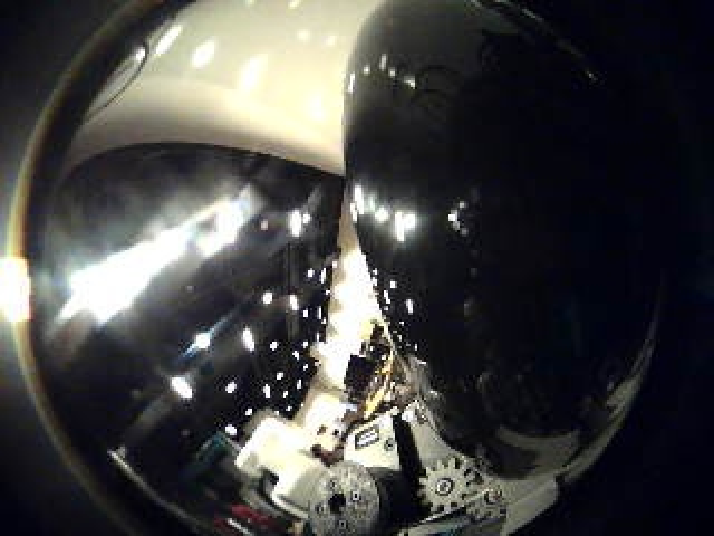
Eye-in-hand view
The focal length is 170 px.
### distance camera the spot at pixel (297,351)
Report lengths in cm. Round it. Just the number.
534

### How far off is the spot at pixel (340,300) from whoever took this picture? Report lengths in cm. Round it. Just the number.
603

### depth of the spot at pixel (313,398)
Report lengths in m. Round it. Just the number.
5.28

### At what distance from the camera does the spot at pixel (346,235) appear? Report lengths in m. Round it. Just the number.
5.75

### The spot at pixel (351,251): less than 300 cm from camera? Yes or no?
no

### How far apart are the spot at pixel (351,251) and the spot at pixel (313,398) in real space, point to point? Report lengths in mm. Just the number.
5760

